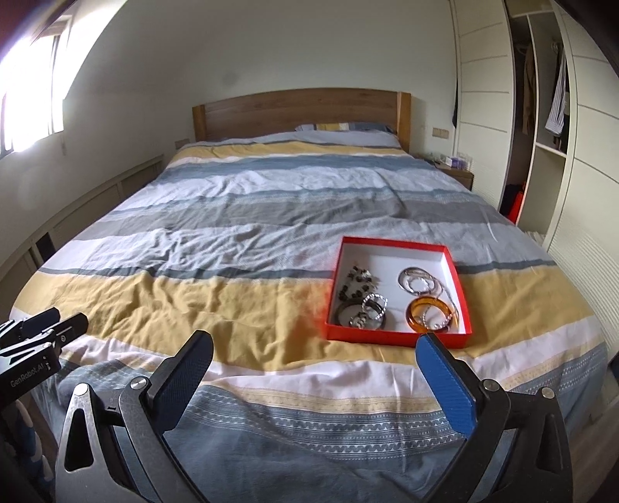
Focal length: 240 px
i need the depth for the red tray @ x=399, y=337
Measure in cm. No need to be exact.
28 centimetres
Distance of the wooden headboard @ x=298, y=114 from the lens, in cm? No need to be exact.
165 centimetres
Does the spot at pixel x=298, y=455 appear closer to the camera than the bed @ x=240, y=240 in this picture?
yes
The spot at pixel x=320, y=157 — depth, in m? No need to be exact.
1.24 metres
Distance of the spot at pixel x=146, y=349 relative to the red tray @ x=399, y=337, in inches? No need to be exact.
14 inches
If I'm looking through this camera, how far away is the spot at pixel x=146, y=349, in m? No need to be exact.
0.27 metres
